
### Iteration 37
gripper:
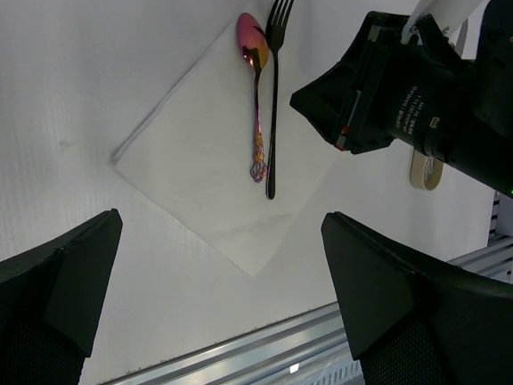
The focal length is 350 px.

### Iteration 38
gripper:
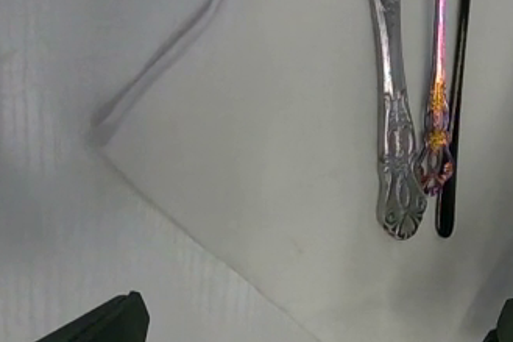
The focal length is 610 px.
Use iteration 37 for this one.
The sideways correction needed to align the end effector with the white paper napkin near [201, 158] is 0.021 m left.
